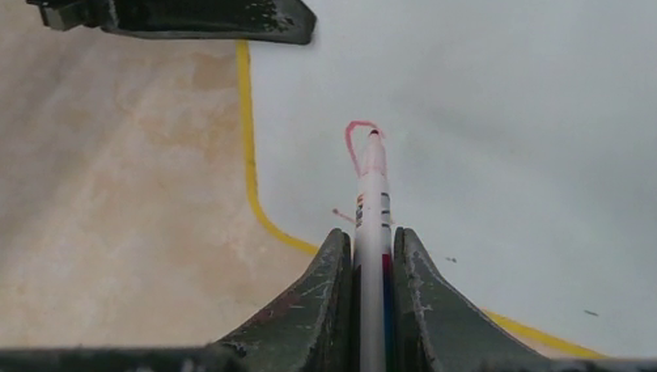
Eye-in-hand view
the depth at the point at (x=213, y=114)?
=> 366 mm
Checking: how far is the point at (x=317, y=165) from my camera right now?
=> 267 mm
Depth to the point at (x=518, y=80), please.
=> 195 mm
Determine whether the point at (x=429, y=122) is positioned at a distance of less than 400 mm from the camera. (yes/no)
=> yes
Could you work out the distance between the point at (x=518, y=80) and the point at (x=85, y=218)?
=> 280 mm
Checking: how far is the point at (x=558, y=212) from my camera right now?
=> 217 mm
